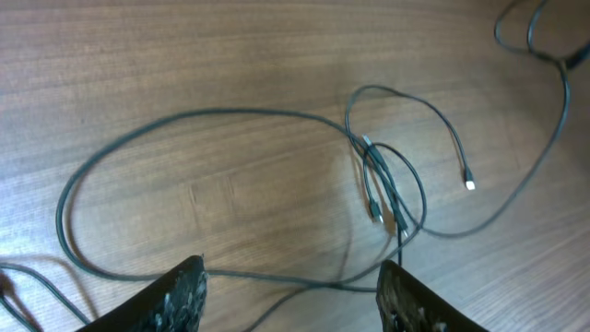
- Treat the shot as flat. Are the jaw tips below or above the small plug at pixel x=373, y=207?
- Below
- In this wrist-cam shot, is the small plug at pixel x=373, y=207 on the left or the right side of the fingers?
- right
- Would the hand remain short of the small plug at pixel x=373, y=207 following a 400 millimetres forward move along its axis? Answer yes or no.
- No
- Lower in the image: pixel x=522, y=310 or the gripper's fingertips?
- Pixel x=522, y=310
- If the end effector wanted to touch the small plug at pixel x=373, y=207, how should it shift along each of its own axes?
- Right 90 millimetres, down 120 millimetres and forward 218 millimetres
